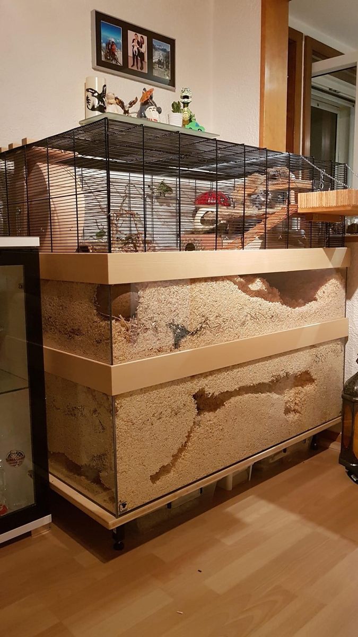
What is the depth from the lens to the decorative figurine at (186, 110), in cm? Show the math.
Edges: (185, 88), (185, 127)
Physical size across the view ≈ 16.6 cm
Size in pixels = 127 − 88 = 39 px
Focal length ≈ 510 px
Depth = focal length × physical size / size in pixels = 510 × 16.6 / 39 = 217.1 cm
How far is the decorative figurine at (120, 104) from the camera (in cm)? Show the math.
Edges: (105, 98), (137, 102)
Physical size across the view ≈ 12.3 cm
Size in pixels = √((137 − 105)² + (102 − 98)²) = 32 px
Depth = focal length × physical size / size in pixels = 510 × 12.3 / 32 = 196.0 cm
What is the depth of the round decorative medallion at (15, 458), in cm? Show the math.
Edges: (5, 458), (25, 458)
Physical size across the view ≈ 6.2 cm
Size in pixels = 25 − 5 = 20 px
Depth = focal length × physical size / size in pixels = 510 × 6.2 / 20 = 158.1 cm
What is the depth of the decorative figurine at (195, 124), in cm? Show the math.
Edges: (187, 123), (204, 130)
Physical size across the view ≈ 8.0 cm
Size in pixels = √((204 − 187)² + (130 − 123)²) = 18 px
Depth = focal length × physical size / size in pixels = 510 × 8.0 / 18 = 226.7 cm
